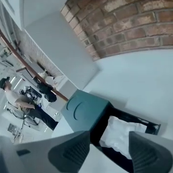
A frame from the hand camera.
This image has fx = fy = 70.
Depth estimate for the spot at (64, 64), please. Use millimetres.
448 millimetres or so.
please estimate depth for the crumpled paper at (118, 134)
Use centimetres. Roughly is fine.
The crumpled paper at (118, 134) sits about 17 centimetres away.
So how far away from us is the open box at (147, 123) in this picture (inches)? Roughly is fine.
About 5 inches from the camera.
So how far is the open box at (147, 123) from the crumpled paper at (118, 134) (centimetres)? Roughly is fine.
About 9 centimetres, straight-line.
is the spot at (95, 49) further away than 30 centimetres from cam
yes
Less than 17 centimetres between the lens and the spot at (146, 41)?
no
